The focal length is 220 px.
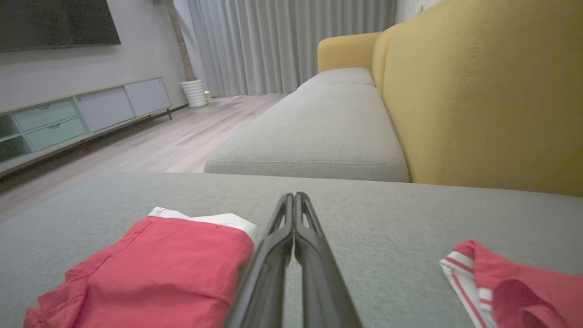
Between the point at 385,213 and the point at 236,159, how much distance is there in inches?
17.02

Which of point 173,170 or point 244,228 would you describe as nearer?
point 244,228

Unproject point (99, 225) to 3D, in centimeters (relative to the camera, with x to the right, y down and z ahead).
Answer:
(-28.8, 6.4, 32.7)

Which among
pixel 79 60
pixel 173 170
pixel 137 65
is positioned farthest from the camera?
pixel 137 65

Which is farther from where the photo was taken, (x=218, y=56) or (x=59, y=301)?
(x=218, y=56)

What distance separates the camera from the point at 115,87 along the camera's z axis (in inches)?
82.01

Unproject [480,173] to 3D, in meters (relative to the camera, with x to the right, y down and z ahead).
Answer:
(0.349, -0.016, 0.407)

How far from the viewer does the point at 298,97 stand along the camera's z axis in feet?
3.735

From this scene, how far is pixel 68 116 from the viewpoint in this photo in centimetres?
174.0

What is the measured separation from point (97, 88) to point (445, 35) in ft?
8.455

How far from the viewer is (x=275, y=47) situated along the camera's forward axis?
3.382 m

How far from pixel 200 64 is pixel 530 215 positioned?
434.8 centimetres

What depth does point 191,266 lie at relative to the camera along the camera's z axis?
0.632ft

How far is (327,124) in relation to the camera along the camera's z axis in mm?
685

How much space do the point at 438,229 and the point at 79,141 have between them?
2.709 metres

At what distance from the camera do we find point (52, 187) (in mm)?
1415

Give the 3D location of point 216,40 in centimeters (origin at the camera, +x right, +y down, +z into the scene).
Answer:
(-121.1, -226.5, 353.4)

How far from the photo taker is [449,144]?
41.7 cm

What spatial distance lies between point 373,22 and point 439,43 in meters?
3.240

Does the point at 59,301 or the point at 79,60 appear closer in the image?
the point at 59,301

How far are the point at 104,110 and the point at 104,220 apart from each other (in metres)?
2.313

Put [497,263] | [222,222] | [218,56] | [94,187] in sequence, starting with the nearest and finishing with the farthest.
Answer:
[497,263]
[222,222]
[94,187]
[218,56]

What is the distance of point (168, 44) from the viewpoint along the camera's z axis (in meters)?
2.993
